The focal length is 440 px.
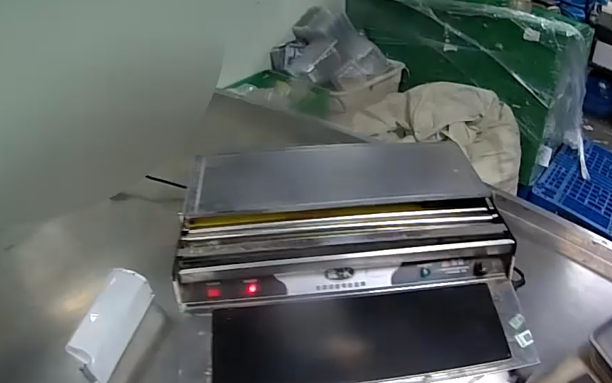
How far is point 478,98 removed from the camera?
1837 mm

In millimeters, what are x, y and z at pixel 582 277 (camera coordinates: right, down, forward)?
(565, 159, 746)

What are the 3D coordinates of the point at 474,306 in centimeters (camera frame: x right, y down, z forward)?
(23.9, 15.9, 56.8)

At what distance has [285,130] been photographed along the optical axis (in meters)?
1.21

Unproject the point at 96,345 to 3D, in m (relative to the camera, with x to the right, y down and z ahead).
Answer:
(-0.330, 0.224, 0.584)

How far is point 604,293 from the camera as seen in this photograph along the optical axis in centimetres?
69.9

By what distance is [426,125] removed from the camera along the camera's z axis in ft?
6.17

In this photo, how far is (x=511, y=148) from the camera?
70.04 inches

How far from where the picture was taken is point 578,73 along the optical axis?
1.78m

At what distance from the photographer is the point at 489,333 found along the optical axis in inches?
21.64

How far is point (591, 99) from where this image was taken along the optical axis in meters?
3.10

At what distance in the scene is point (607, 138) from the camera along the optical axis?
2.83 m
